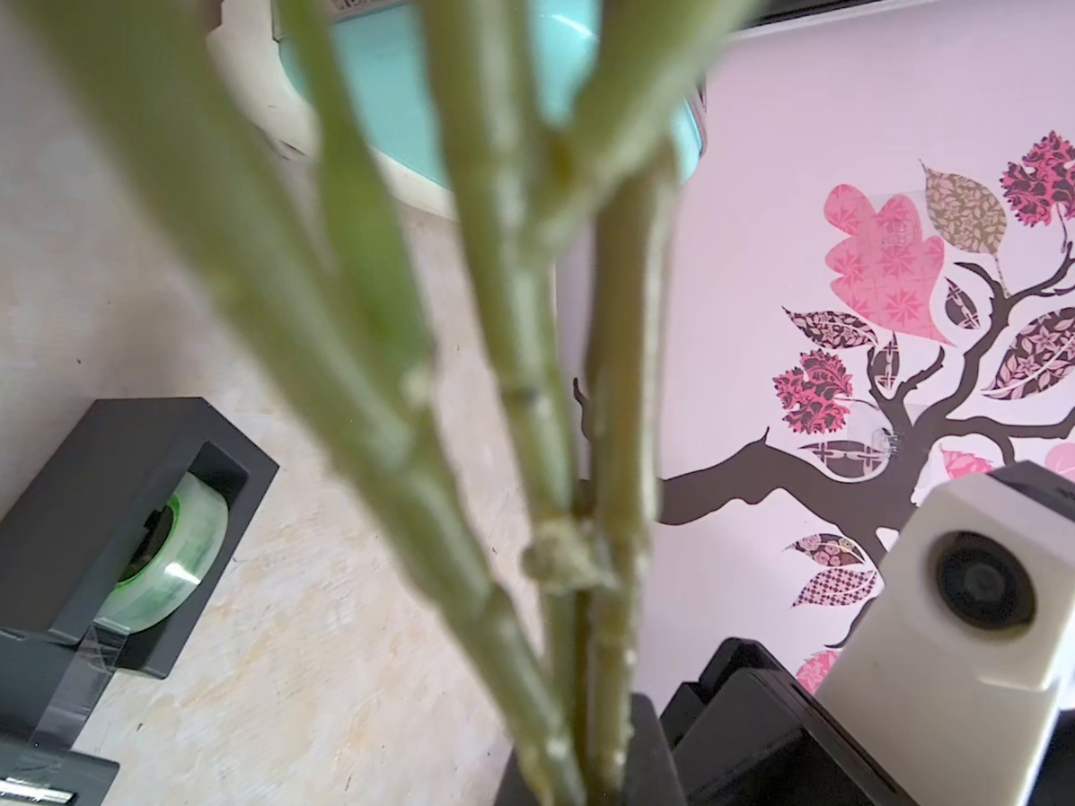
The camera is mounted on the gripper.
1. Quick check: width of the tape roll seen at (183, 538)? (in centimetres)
2.1 cm
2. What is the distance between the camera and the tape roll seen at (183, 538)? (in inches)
7.5 in
